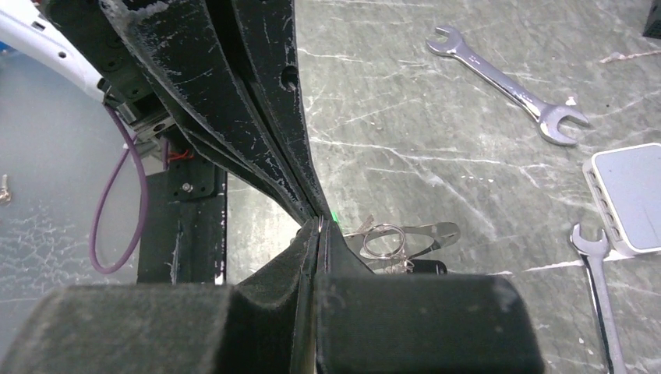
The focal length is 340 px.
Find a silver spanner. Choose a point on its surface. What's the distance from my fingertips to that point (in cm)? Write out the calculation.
Where the fingertips would meet: pixel (323, 228), depth: about 14.9 cm
Silver spanner: pixel (547, 113), depth: about 38.4 cm
Ahead = object depth - fingertip depth = 38.4 - 14.9 = 23.5 cm
Right of the fingertips: about 24.7 cm
Down from the fingertips: about -10.1 cm
Distance = sqrt(ahead^2 + right^2 + down^2) = sqrt(23.5^2 + 24.7^2 + (-10.1)^2) = 35.6 cm
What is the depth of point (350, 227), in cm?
39.5
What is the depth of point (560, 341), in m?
0.316
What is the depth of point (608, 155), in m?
0.342
